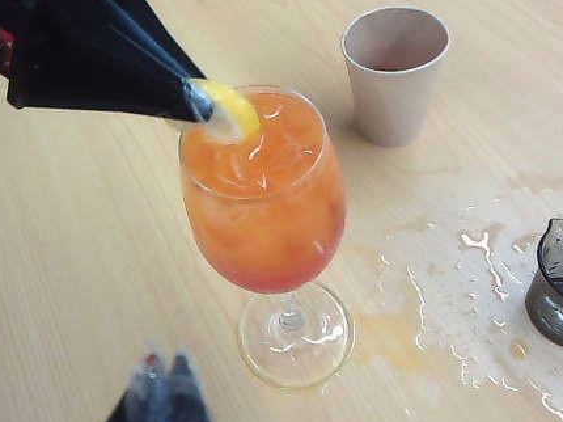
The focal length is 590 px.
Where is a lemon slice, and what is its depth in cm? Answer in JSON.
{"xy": [233, 121], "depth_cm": 25.8}
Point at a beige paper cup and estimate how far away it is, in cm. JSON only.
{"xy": [396, 46], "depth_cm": 47.5}
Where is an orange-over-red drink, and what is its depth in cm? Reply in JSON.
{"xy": [265, 199], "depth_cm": 23.8}
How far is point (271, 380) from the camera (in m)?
0.384
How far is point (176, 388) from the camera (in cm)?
39.2
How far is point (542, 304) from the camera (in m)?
0.363
